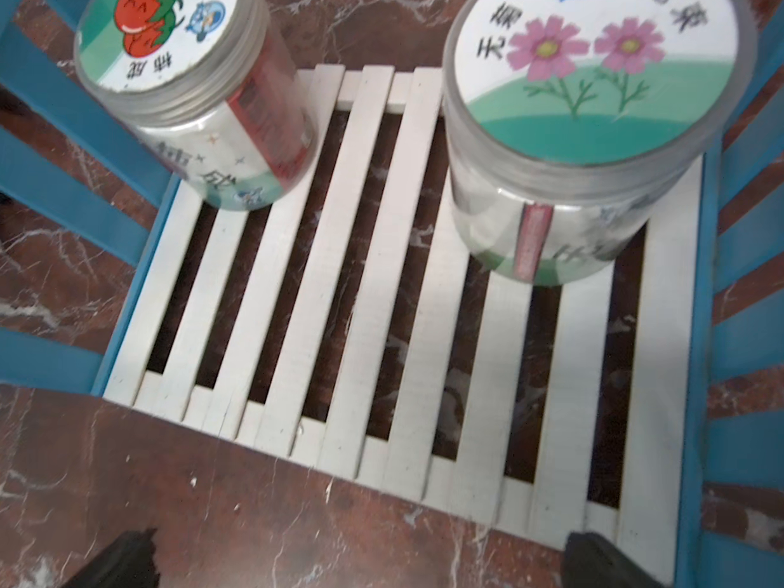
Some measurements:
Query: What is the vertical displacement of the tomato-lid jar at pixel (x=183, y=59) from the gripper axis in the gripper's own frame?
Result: 9.3 centimetres up
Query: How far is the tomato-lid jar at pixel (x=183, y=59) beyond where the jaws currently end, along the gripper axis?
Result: Around 12.4 centimetres
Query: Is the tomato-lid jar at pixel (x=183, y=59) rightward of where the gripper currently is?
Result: No
